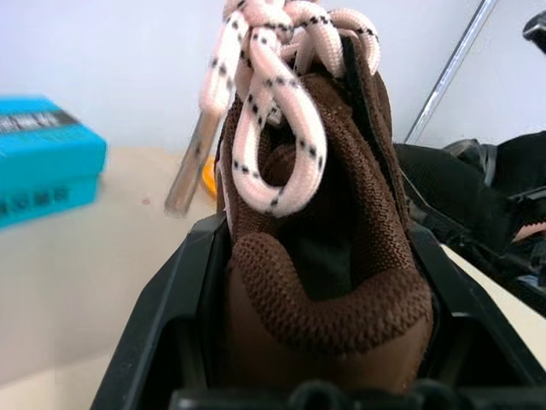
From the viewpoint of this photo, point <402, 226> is 2.7 inches away.
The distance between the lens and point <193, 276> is 2.6 inches.
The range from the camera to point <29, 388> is 9.2 inches.
